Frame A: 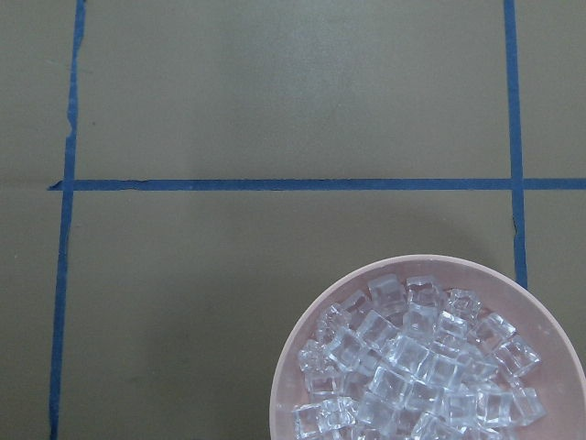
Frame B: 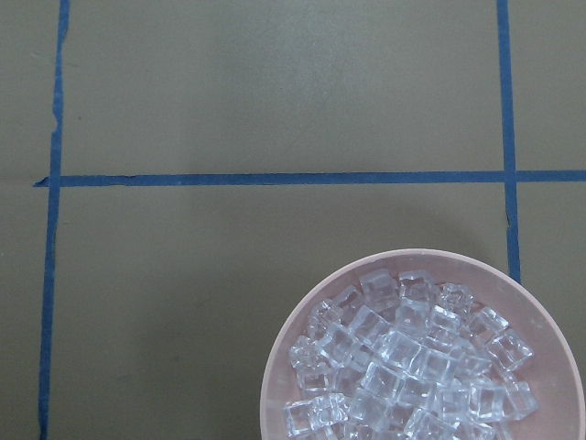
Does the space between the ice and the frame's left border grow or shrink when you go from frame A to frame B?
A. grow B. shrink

A. grow

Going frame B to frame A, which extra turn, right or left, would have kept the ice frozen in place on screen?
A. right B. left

B. left

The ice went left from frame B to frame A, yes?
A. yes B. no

A. yes

